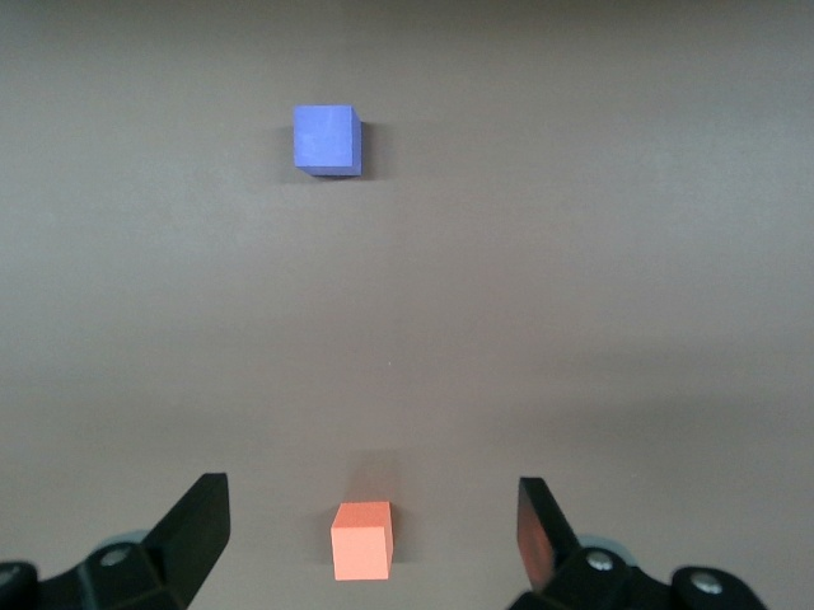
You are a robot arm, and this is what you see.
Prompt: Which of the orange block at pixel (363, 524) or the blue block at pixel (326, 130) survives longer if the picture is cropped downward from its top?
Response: the orange block

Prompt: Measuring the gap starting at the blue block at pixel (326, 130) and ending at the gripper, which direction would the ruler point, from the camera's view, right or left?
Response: right

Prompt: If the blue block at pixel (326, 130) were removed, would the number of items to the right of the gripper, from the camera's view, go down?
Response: no

